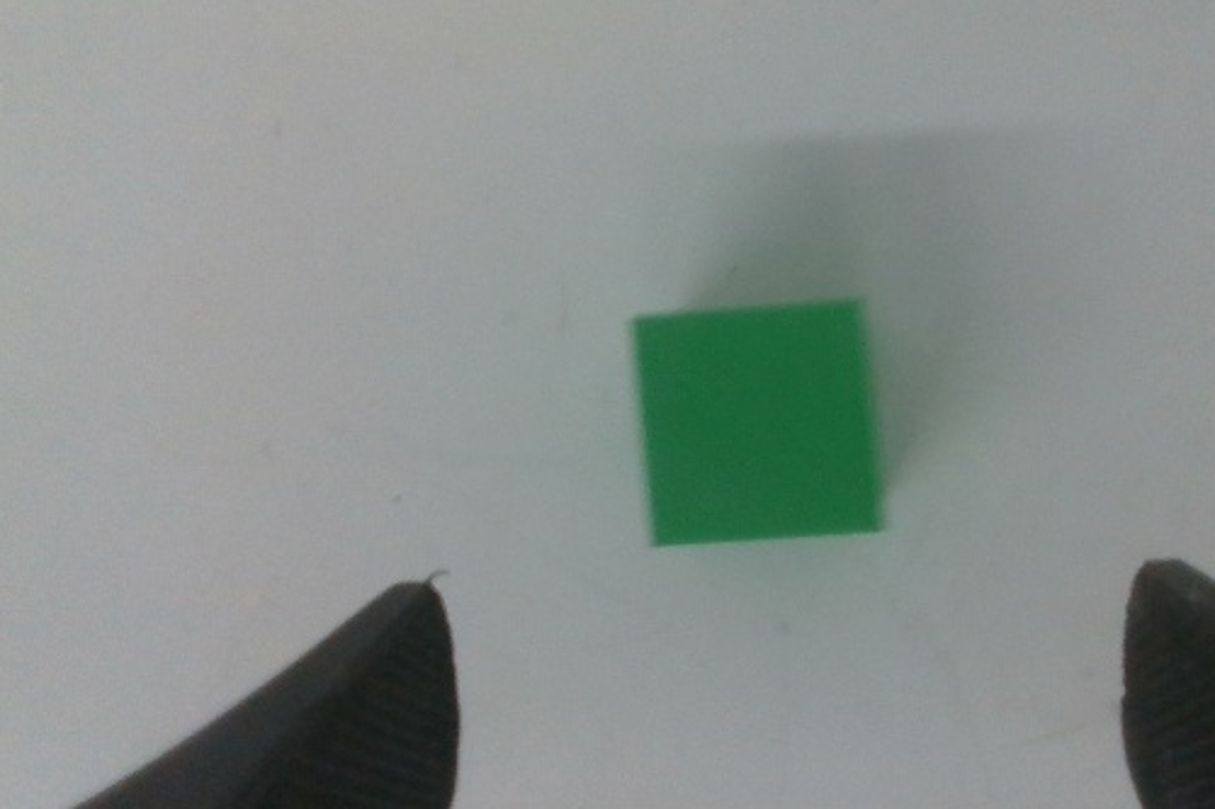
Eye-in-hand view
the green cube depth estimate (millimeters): 223
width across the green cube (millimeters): 48
